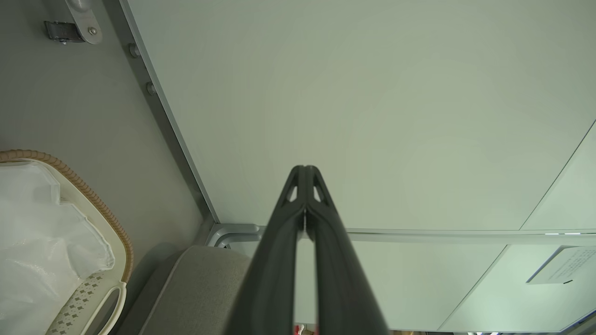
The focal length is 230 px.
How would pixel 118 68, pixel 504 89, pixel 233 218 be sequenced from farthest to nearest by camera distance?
pixel 233 218 → pixel 118 68 → pixel 504 89

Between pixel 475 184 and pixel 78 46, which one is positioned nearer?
pixel 78 46

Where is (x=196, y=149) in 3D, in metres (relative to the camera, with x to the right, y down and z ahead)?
(-0.315, -0.034, 0.698)

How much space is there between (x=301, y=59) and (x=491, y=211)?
2.452ft

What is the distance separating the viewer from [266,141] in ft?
2.161

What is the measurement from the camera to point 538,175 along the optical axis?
0.612 meters

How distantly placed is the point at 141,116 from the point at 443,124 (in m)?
0.798

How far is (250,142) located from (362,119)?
0.320 meters

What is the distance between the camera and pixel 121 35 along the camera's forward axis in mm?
551

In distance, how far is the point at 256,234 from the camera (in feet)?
2.948

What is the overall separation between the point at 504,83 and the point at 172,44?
29.80 inches

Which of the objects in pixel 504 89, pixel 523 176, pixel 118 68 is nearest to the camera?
pixel 504 89

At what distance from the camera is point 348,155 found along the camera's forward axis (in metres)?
0.659

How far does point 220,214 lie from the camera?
874 millimetres

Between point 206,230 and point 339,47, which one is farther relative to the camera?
point 206,230

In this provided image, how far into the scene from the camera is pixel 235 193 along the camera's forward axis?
2.617ft

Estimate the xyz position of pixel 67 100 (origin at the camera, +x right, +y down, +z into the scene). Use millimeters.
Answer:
(-459, -118, 428)

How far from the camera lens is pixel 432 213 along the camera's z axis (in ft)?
2.462

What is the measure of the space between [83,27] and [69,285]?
467 millimetres

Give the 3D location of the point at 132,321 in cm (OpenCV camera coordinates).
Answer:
(-39.5, 38.4, 51.4)

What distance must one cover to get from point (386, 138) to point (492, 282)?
86.6 cm

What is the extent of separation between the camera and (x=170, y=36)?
0.513 meters

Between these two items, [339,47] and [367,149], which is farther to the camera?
[367,149]
